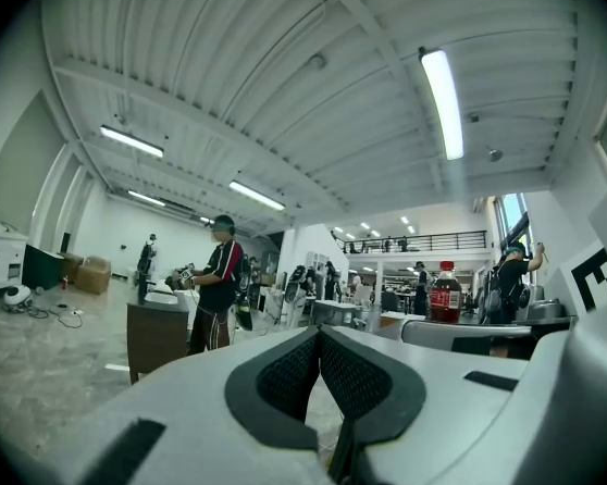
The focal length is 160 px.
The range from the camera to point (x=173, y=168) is 2775 millimetres.
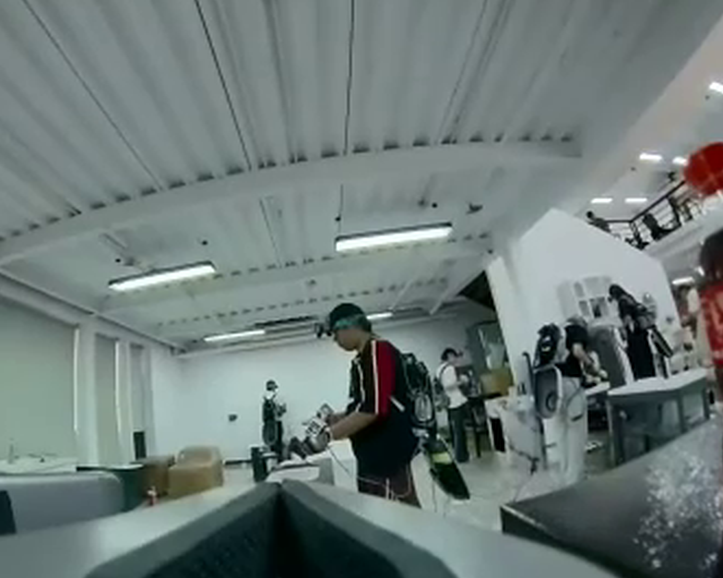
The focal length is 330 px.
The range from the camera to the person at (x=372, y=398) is 1547 millimetres.
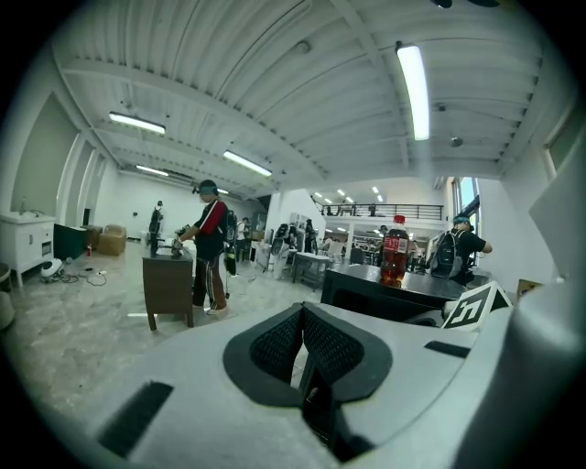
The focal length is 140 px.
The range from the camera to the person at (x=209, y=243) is 1380 millimetres.
